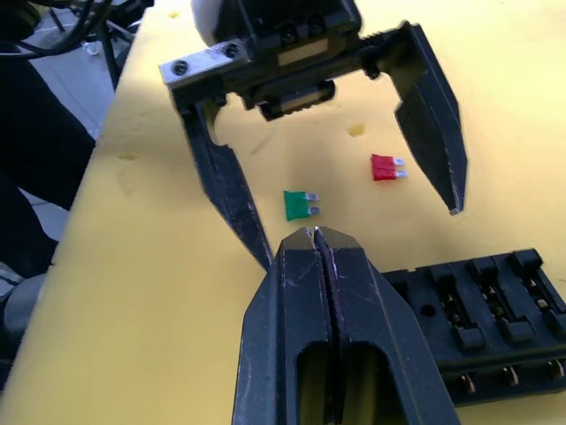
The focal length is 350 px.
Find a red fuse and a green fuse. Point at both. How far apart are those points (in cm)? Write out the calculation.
Red fuse: at (385, 167), depth ≈ 20.4 cm
Green fuse: at (301, 204), depth ≈ 19.1 cm
Offset across the image ≈ 5.5 cm
Depth offset = 20.4 − 19.1 = 1.3 cm
Total distance = √(offset across the image² + depth offset²) = √(5.5² + 1.3²) = 5.7 cm
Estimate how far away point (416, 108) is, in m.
0.145
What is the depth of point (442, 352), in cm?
11.6
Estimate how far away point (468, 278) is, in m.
0.133
